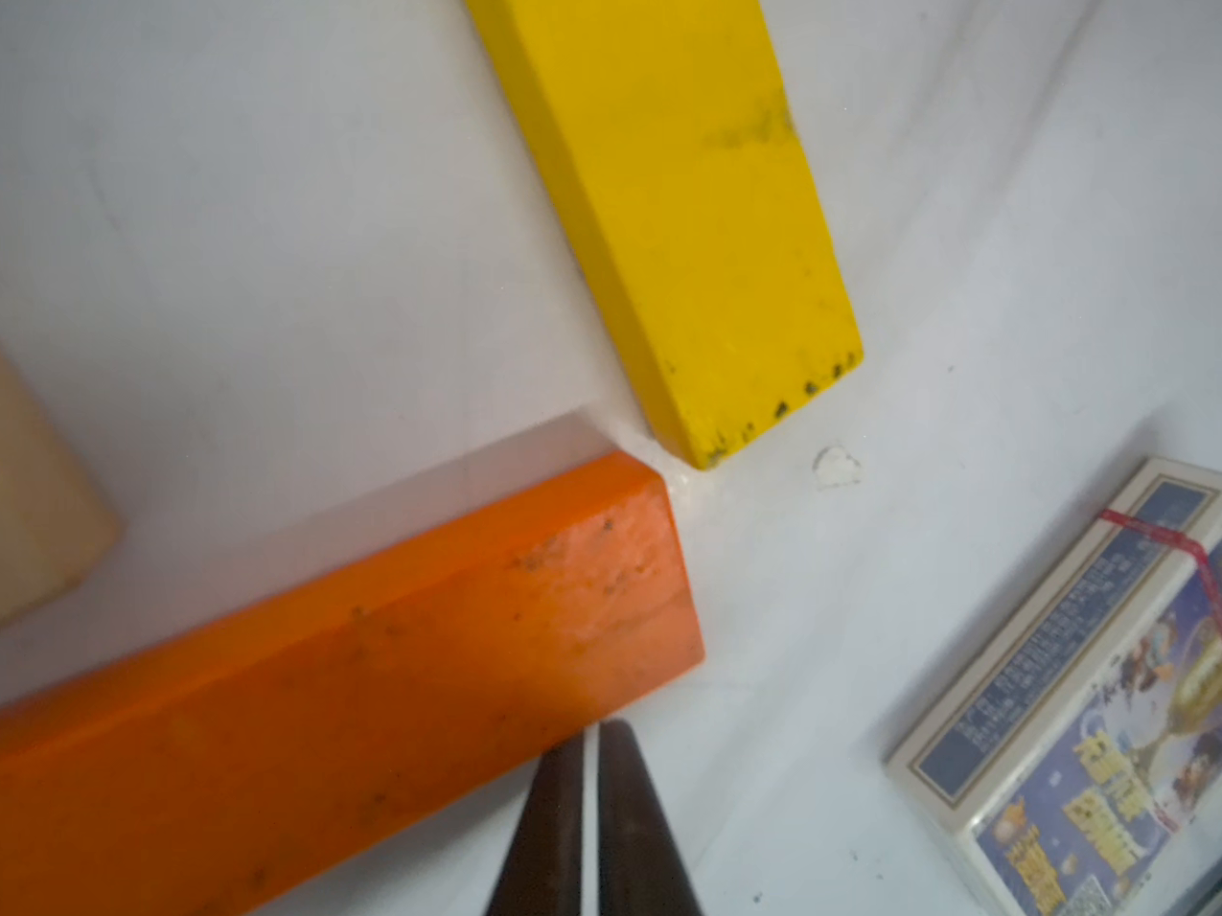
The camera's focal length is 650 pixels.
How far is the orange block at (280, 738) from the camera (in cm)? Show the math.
Actual size ≈ 3.0 cm
Edge pixels: (229, 616), (332, 864)
Size in the image = √((332 - 229)² + (864 - 616)²) = 269 px
Depth = focal length × actual size / size in the image = 650 × 3.0 / 269 = 7.2 cm
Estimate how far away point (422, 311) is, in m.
0.08
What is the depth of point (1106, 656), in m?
0.12
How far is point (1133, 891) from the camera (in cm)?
13.7
